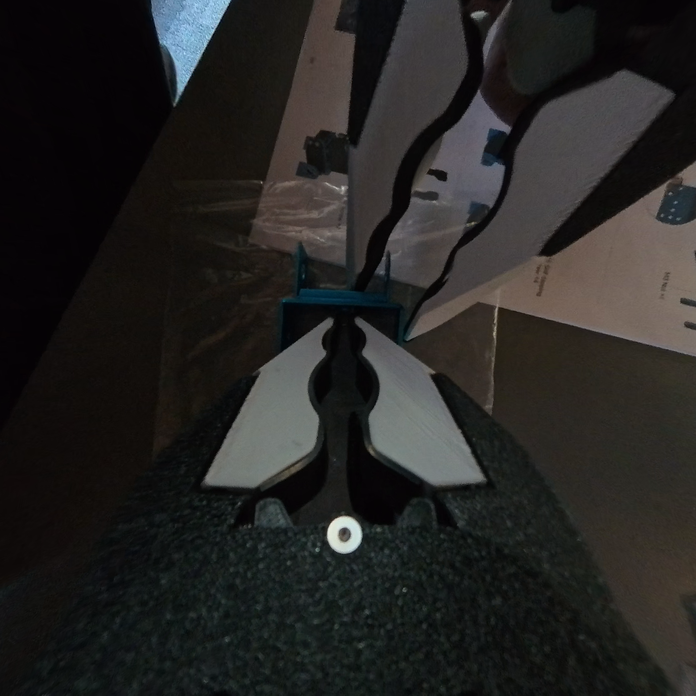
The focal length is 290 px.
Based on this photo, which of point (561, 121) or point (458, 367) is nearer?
point (561, 121)

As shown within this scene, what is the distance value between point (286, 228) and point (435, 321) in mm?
95

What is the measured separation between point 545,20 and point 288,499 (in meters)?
0.141

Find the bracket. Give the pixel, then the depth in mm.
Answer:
[340,303], 129 mm

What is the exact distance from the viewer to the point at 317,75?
0.529ft

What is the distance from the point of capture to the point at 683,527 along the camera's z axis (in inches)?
5.75

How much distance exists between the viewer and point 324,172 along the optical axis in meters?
0.159

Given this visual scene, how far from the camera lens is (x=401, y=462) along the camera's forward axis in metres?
0.068

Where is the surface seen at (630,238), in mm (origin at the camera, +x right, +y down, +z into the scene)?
(147, -57, 152)

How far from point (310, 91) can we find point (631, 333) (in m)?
0.214

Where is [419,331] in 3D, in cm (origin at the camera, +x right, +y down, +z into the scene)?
(3.2, -0.8, 13.3)

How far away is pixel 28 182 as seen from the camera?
0.131 meters

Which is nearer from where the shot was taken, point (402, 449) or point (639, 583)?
point (402, 449)

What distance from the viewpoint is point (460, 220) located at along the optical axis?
0.156 metres

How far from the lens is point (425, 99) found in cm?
8.5

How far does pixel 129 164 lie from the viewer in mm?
163

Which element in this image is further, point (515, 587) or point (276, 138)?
point (276, 138)

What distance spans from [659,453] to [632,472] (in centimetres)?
1.7
